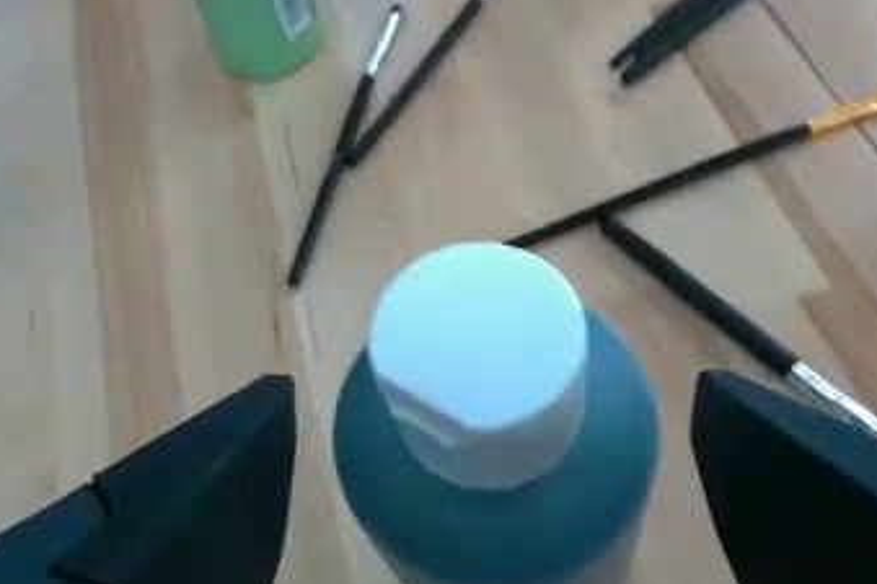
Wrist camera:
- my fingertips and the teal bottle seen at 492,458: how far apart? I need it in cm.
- About 1.1 centimetres.
